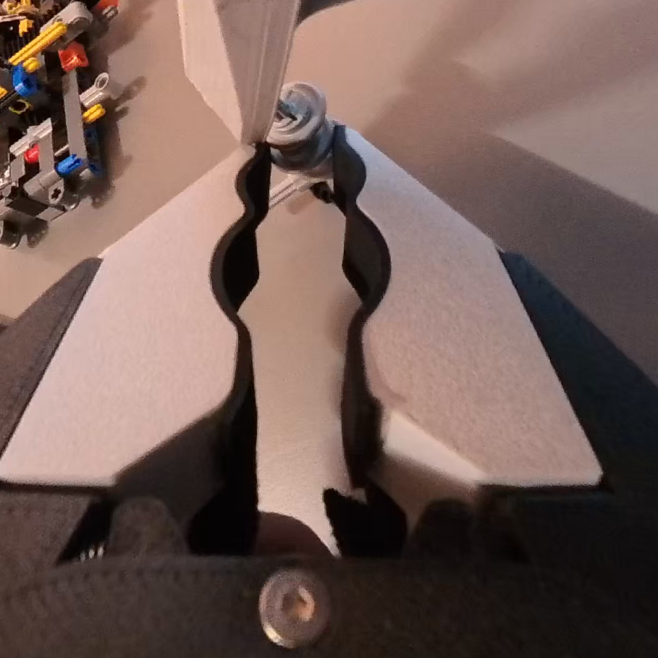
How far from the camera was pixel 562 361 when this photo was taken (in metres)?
0.080

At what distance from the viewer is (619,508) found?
67mm

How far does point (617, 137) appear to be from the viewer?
14.0 centimetres

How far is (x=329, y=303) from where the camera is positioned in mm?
165

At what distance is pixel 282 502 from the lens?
0.533ft

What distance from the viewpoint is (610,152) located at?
5.53 inches

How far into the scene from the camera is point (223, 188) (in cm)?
10.7

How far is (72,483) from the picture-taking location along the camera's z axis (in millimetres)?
67
